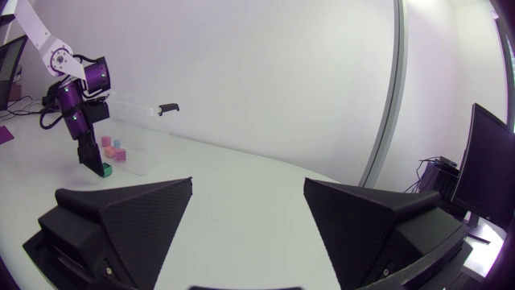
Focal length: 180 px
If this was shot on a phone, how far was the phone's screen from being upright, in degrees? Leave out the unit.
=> 15
